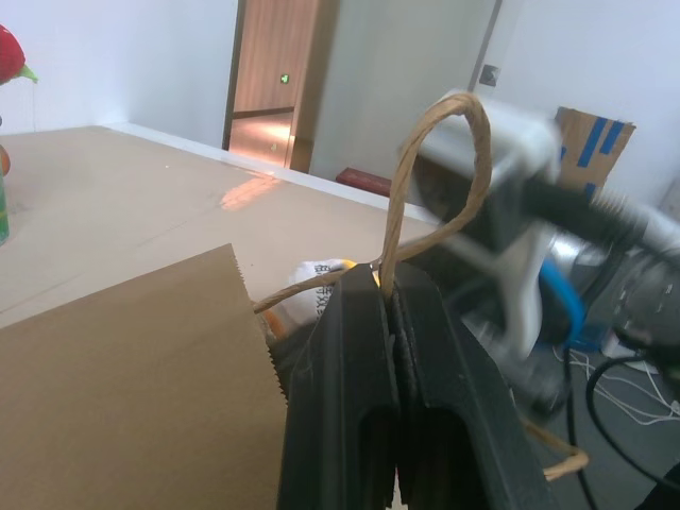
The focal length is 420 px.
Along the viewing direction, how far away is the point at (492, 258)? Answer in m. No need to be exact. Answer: 0.14 m
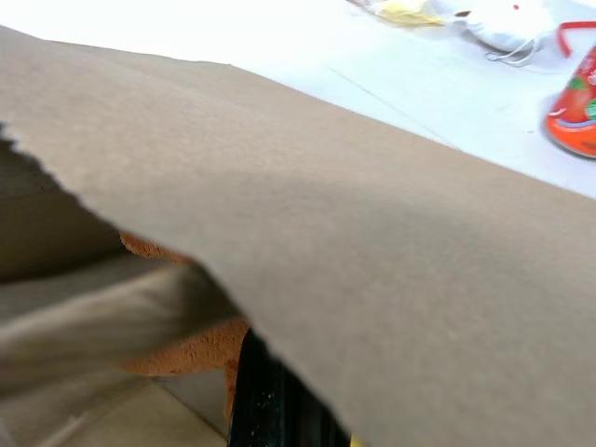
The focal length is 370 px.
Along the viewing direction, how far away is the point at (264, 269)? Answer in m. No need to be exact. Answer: 0.07 m
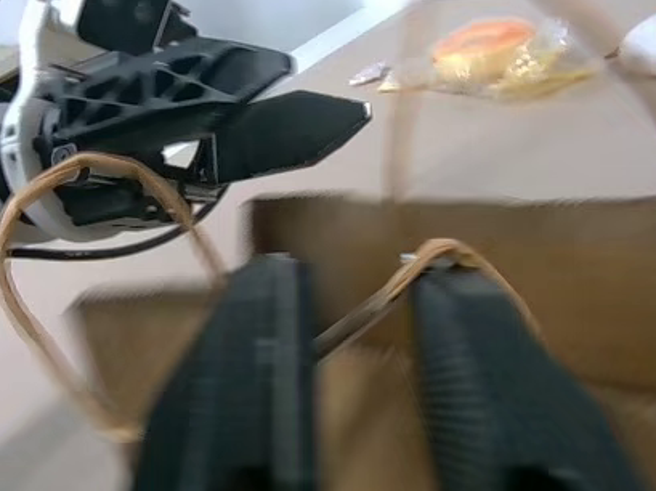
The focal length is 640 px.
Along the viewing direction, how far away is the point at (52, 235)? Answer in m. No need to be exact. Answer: 0.24 m
